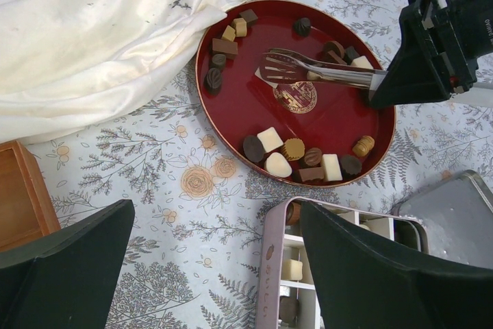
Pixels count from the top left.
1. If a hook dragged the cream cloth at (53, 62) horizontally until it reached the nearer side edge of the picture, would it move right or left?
left
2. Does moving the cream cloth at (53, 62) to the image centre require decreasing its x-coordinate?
no
